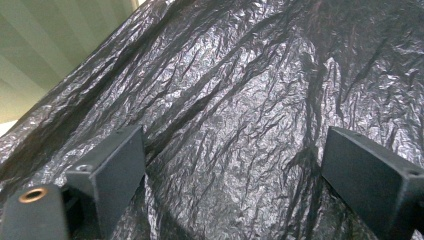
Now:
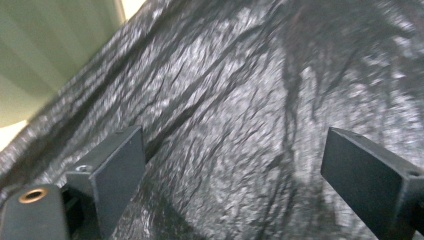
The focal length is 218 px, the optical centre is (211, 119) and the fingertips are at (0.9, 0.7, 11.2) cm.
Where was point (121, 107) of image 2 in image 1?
[129, 98]
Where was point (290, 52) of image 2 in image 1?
[311, 41]
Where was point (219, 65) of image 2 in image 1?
[234, 55]
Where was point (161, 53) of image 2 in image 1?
[173, 42]
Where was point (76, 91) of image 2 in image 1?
[83, 80]
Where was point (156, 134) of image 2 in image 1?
[166, 127]
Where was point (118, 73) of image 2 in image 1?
[128, 62]
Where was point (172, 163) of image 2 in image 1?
[182, 158]
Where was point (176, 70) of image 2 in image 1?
[188, 60]
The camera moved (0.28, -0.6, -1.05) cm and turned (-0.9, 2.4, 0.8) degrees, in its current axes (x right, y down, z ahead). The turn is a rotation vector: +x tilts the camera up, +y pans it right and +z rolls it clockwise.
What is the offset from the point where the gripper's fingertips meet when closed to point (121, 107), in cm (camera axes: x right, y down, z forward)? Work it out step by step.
Same point in image 1: (129, 98)
Lens distortion: small
Corrected for the turn = (129, 98) rotated by (0.9, -2.4, -0.8) degrees = (118, 95)
Parallax in y = 95 - 107 = -12 px
Pixels from centre = 95 - 119 = -24 px
Depth = (focal length * move down - pixels from centre * move ahead) / parallax = (218 * (-0.6) - (-24) * (-1.05)) / (-12) = (-130.8 - 25.2) / (-12) = -156 / (-12) = 13.0 cm
Right of the camera = (x - centre x) * depth / focal length = (121 - 211) * 13.0 / 218 = -5.4 cm
Down from the camera = (y - centre y) * depth / focal length = (107 - 119) * 13.0 / 218 = -0.7 cm
Offset = (right, down, depth) - fingertips = (-5.4, -0.7, 13.0) - (0.9, 0.7, 11.2) = (-6.3, -1.4, 1.8) cm
Between the fingers? no
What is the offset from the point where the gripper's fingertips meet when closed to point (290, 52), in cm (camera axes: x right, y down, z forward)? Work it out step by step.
Same point in image 1: (311, 41)
Lens distortion: small
Corrected for the turn = (311, 41) rotated by (0.9, -2.4, -0.8) degrees = (300, 37)
Parallax in y = 37 - 52 = -15 px
Pixels from centre = 37 - 119 = -82 px
Depth = (focal length * move down - pixels from centre * move ahead) / parallax = (218 * (-0.6) - (-82) * (-1.05)) / (-15) = (-130.8 - 86.1) / (-15) = -216.9 / (-15) = 14.5 cm
Right of the camera = (x - centre x) * depth / focal length = (290 - 211) * 14.5 / 218 = 5.3 cm
Down from the camera = (y - centre y) * depth / focal length = (52 - 119) * 14.5 / 218 = -4.5 cm
Offset = (right, down, depth) - fingertips = (5.3, -4.5, 14.5) - (0.9, 0.7, 11.2) = (4.4, -5.2, 3.3) cm
Between the fingers? no
